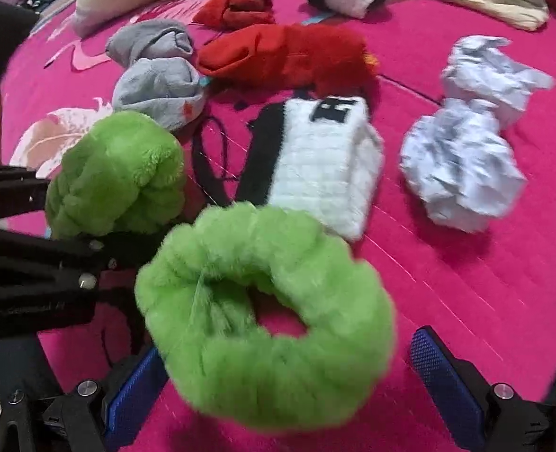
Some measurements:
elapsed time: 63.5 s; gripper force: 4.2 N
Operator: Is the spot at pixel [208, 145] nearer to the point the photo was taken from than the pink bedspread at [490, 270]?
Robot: no
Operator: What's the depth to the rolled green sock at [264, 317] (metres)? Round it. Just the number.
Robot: 0.13
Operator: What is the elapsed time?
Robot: The elapsed time is 63.5 s.
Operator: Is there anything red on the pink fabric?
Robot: Yes, there are red bundled items near the top.
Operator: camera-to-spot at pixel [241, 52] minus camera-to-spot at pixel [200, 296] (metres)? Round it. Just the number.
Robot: 0.07
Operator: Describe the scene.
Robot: Several soft items, some of which look like rolled socks, lie on a bright pink quilted fabric with a printed pattern. There are fuzzy green, grey, red, and black-and-white items, along with crumpled white balls that look like paper. Black gripper parts with blue pads reach in from the edges.
